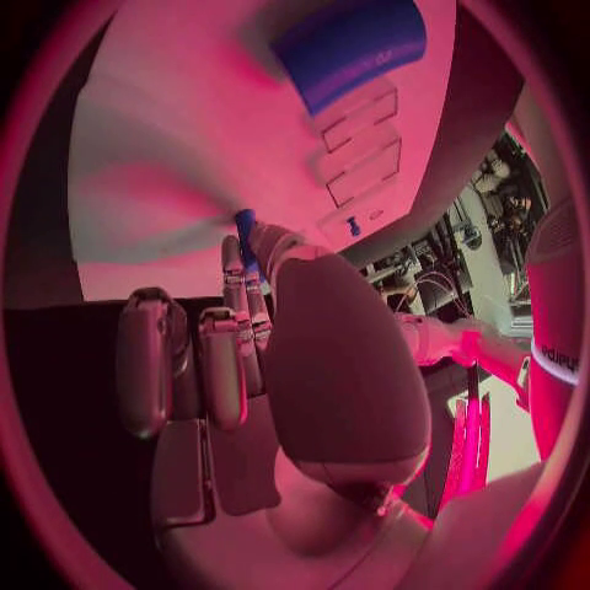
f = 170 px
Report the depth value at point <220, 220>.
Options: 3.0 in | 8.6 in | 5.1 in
5.1 in
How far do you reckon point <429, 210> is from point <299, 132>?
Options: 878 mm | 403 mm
403 mm
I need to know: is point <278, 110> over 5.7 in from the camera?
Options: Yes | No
No
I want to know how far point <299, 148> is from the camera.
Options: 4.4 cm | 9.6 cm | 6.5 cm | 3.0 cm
9.6 cm
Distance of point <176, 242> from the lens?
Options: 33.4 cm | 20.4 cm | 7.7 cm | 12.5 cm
12.5 cm
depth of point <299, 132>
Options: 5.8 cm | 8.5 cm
8.5 cm
